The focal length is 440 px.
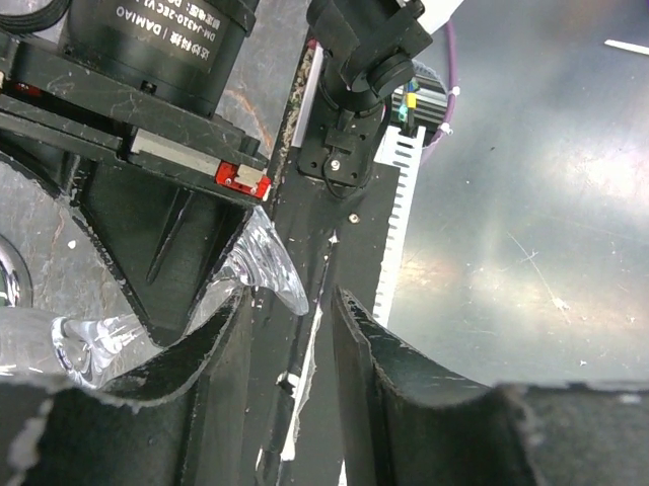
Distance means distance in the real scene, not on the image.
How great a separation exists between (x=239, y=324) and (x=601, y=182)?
489 millimetres

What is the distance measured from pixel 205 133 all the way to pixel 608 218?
1.547ft

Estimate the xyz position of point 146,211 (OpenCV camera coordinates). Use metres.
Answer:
(-0.068, -0.012, 0.163)

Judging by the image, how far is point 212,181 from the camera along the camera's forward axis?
15.0cm

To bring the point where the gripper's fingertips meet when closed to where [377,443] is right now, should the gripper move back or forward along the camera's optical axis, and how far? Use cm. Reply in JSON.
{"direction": "back", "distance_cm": 8.2}

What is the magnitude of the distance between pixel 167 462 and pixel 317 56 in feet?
1.476

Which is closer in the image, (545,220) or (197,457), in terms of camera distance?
(197,457)

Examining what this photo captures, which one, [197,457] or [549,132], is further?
[549,132]

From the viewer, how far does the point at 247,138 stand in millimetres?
149

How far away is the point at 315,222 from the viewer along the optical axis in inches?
16.56

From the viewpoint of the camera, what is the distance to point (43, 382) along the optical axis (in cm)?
3.3

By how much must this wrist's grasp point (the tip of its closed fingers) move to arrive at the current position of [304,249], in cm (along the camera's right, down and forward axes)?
(-0.8, -1.3, 26.6)

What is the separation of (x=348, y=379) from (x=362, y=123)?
36.6cm

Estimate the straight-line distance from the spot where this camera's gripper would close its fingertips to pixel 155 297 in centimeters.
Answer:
6.8

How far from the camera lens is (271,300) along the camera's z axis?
404 mm

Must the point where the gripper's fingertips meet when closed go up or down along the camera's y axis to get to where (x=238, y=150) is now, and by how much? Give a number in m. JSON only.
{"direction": "up", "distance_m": 0.050}

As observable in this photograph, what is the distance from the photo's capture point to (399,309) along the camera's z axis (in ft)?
1.384

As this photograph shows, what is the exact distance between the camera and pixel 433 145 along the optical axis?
0.453 m

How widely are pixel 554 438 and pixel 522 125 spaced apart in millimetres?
499

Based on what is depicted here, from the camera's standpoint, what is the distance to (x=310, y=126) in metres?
0.427

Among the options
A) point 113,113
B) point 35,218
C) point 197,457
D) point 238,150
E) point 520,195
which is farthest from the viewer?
point 520,195

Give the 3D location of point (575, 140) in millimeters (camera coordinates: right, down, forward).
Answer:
(265, -109, 480)

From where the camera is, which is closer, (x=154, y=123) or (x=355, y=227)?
(x=154, y=123)

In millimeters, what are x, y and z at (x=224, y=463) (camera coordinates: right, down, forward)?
(-20, 43, 84)

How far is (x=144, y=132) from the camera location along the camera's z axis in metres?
0.134

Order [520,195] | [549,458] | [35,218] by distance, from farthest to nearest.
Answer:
[520,195] → [35,218] → [549,458]

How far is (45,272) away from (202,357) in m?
0.366
